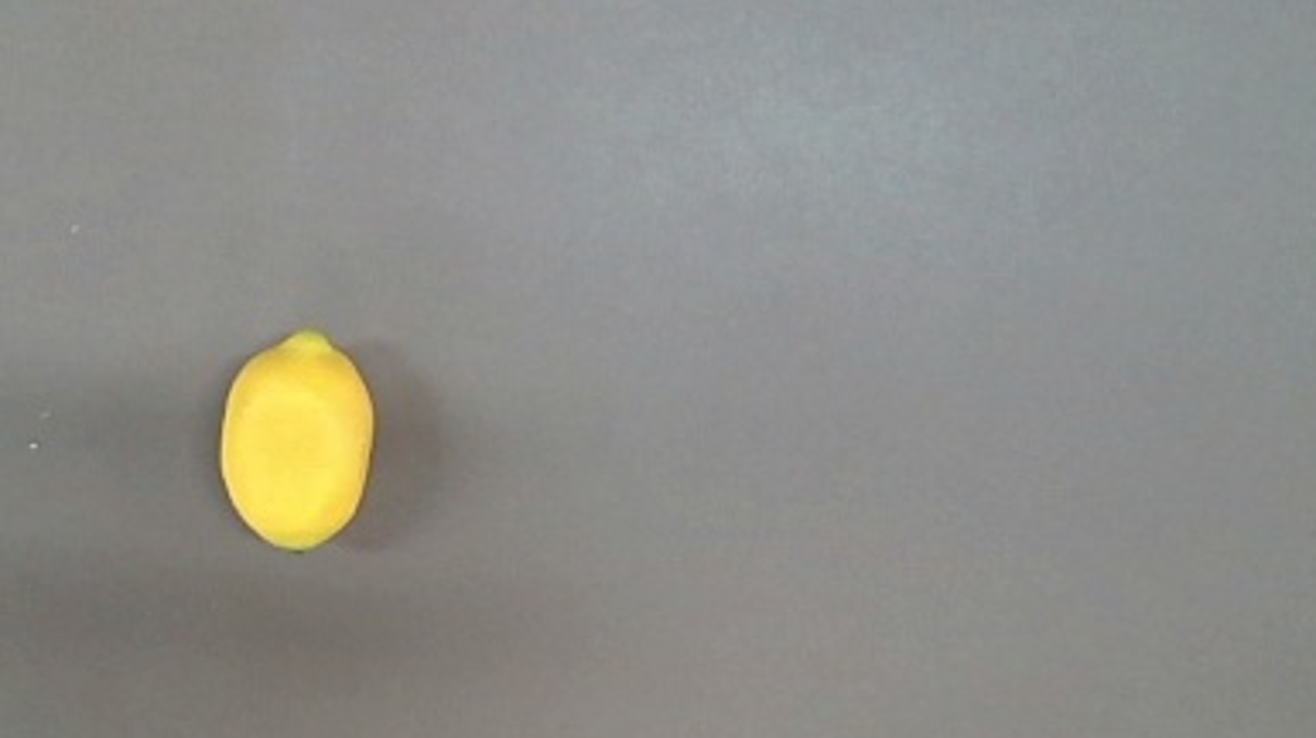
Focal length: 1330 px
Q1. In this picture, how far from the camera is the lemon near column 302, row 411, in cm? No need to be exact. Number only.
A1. 53

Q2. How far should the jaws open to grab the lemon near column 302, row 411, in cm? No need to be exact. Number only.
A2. 6

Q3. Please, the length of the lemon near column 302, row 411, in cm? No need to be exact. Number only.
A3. 9

